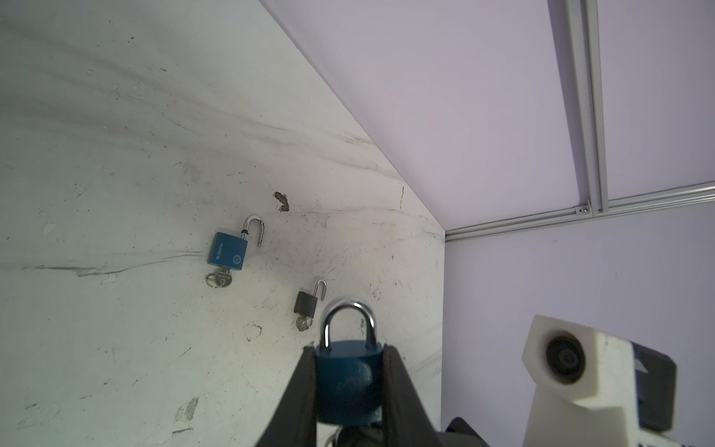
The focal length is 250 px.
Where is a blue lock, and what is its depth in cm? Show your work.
Pixel: (227, 255)
Edges: (215, 235), (244, 259)
Apparent span = √((244 - 215)² + (259 - 235)²) = 38 px
True span ≈ 4.2 cm
Depth = focal length × true span / apparent span = 250 × 4.2 / 38 = 27.6 cm
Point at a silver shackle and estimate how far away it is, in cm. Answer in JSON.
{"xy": [348, 303], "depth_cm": 9.4}
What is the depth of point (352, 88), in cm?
53.9
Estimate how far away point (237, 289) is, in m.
0.31
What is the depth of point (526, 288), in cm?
68.0
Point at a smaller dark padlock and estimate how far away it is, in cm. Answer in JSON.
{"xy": [306, 301], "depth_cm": 36.9}
